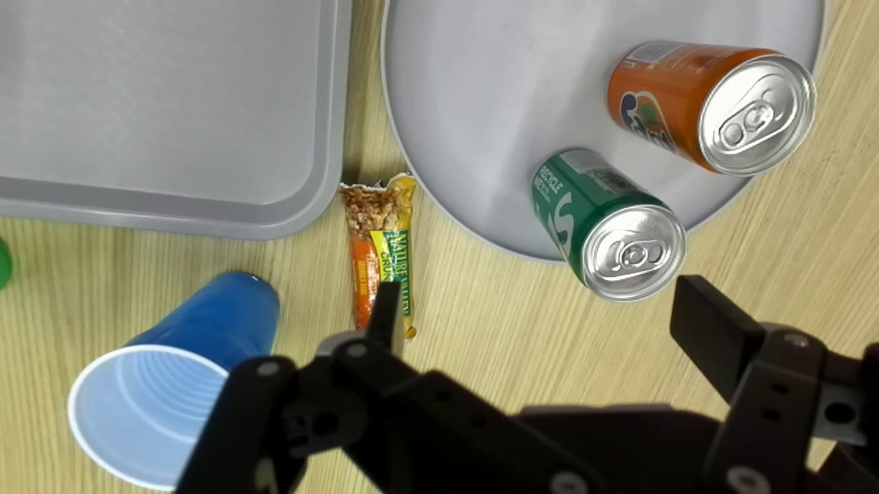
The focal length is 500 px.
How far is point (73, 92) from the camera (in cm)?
29.7
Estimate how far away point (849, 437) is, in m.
0.11
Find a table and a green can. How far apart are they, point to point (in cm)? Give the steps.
Table: at (481, 328), depth ~ 38.8 cm
Green can: at (603, 219), depth ~ 23.9 cm
Gap across the image ~ 9.2 cm
Depth gap = 38.8 - 23.9 = 14.9 cm
Straight-line distance = sqrt(gap across the image**2 + depth gap**2) = sqrt(9.2**2 + 14.9**2) = 17.5 cm
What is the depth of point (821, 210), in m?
0.37
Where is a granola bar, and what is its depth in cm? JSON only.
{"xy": [379, 241], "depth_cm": 32.2}
